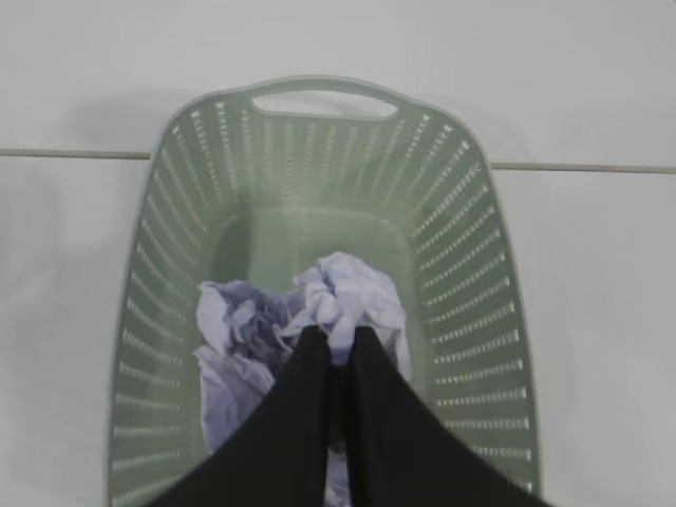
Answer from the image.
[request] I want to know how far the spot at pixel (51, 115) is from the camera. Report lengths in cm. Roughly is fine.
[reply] Looks like 31 cm.
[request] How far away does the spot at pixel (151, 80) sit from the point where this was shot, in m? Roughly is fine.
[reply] I'd estimate 0.33 m.
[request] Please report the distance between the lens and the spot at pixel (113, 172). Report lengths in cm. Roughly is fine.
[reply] The spot at pixel (113, 172) sits about 30 cm away.
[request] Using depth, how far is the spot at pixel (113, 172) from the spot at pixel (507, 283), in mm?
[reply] 226 mm
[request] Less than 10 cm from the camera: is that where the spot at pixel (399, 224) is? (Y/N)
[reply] N
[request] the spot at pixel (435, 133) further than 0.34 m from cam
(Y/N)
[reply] N
